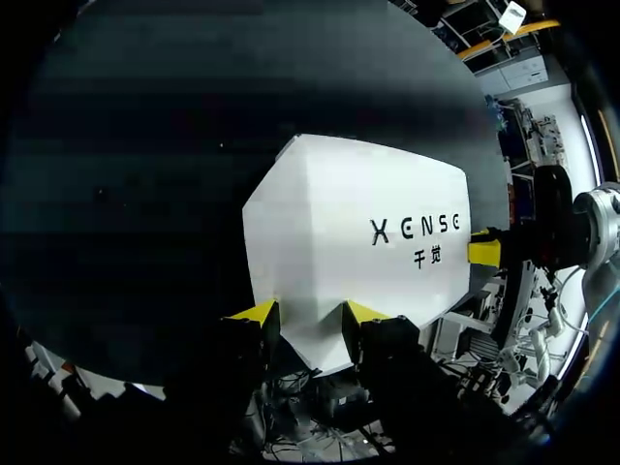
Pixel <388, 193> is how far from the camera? 12.1 centimetres.
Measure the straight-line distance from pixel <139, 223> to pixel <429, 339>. 203.9 centimetres.
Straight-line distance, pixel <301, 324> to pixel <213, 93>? 16.9 centimetres.
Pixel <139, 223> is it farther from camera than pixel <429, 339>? No.
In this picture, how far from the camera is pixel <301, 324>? 10.4 centimetres.
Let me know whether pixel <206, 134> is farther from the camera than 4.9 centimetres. Yes.
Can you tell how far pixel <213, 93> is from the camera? 11.7 centimetres.
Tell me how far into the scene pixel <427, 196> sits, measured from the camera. 14.1 centimetres.
